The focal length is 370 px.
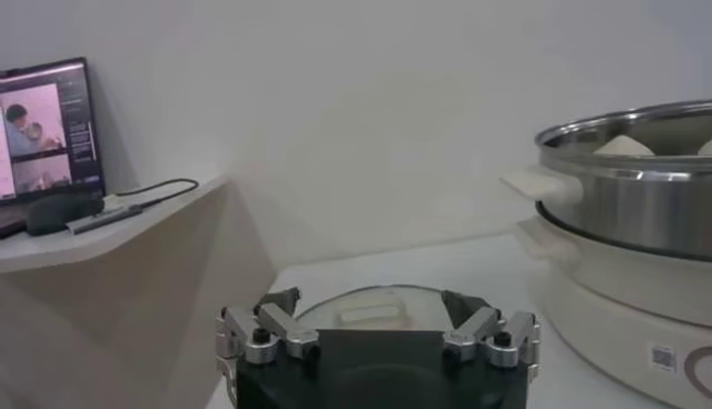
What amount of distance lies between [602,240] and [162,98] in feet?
2.41

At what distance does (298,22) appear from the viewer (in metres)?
0.63

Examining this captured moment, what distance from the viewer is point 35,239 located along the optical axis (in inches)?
17.64

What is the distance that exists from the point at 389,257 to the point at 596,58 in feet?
1.59

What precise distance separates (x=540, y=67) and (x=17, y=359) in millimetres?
1303

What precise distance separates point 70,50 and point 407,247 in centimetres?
74.4

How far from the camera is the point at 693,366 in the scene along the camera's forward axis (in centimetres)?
27.9

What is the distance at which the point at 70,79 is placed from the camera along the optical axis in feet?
2.25

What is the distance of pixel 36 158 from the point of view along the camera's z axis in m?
0.69

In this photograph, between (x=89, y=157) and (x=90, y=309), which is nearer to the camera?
(x=89, y=157)

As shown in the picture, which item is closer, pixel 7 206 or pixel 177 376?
pixel 7 206

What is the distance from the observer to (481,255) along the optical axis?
622mm

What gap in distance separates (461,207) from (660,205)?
42.2 centimetres

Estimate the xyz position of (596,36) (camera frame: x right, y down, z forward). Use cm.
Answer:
(38.8, -27.6, 58.9)

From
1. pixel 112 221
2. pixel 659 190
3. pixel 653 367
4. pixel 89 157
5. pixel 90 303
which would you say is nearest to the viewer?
pixel 659 190

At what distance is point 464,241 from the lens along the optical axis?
68.3cm

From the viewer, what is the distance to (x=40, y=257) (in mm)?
390

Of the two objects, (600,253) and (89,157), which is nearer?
(600,253)

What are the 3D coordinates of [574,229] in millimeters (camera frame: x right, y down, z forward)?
(197, 21, 331)

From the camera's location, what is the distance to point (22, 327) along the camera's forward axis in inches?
33.35

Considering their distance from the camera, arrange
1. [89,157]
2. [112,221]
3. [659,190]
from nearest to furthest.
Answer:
[659,190] < [112,221] < [89,157]

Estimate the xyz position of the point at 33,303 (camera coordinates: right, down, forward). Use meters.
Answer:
(-0.740, 0.223, 0.827)

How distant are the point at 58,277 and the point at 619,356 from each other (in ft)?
3.34
